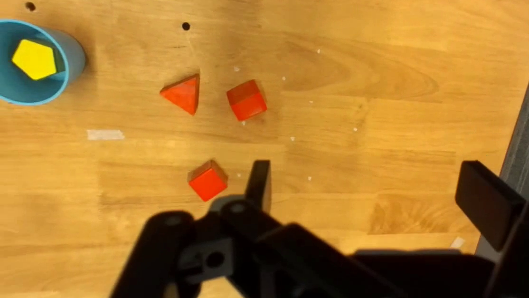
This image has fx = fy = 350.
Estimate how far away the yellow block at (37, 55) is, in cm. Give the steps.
Physical span ≈ 3.8 cm
Endpoints: (28, 76), (43, 45)
Apparent span = √((43 − 28)² + (76 − 45)²) = 34 px
Depth = focal length × physical span ÷ apparent span = 350 × 3.8 ÷ 34 = 39.1 cm
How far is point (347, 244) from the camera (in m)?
0.570
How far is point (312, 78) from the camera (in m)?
0.478
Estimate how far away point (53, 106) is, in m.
0.426
